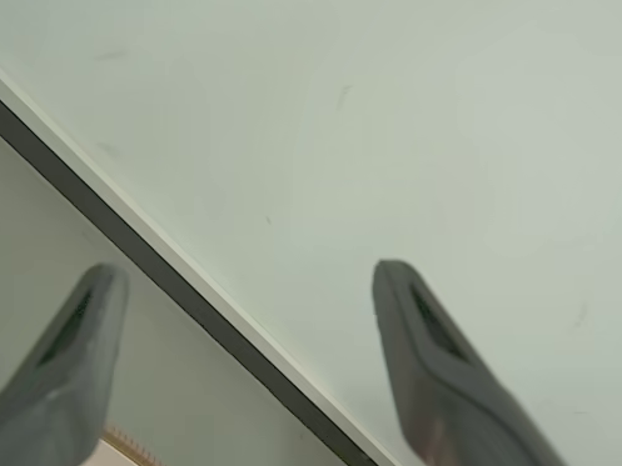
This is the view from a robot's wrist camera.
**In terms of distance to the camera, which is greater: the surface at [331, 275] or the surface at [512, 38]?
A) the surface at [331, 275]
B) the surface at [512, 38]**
A

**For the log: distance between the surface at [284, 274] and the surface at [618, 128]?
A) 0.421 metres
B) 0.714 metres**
A

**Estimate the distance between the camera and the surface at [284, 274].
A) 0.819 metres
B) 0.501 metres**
A

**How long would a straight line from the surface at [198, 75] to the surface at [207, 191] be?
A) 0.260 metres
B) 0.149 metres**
B

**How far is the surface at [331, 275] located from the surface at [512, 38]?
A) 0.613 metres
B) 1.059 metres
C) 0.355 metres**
C

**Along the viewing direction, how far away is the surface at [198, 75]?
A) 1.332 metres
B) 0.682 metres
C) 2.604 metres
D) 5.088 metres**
B

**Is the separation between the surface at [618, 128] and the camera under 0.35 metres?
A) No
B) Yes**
A

